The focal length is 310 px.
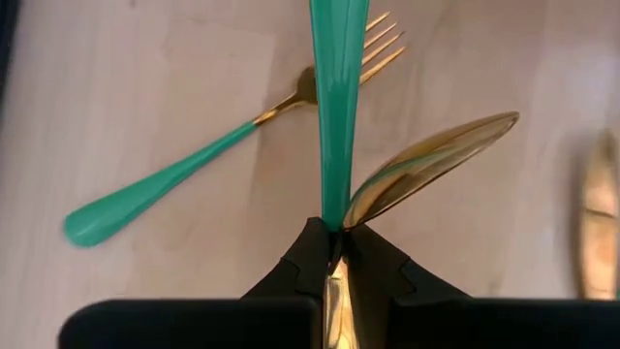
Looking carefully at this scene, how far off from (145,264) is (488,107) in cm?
18.4

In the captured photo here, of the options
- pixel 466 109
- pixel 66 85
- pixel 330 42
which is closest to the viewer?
pixel 330 42

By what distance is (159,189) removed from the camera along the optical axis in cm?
13.9

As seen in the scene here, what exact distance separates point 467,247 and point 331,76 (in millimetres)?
127

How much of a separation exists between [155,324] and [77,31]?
151 millimetres

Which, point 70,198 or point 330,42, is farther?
point 70,198

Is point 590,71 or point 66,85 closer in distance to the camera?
point 66,85

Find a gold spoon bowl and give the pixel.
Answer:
(432, 159)

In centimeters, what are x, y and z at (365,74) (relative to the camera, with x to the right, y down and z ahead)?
(2.6, -5.0, 15.2)

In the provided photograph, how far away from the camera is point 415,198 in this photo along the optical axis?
15.8 cm

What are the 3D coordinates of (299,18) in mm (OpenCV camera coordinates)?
(-6, -74, 147)

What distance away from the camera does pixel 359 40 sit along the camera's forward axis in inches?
3.27

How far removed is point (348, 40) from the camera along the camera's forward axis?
81mm

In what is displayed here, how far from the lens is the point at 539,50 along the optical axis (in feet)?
0.540

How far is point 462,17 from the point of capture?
158 millimetres

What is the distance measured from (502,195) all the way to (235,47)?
15.3cm

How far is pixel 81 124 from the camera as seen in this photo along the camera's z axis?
0.443 ft

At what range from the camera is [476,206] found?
0.532 ft
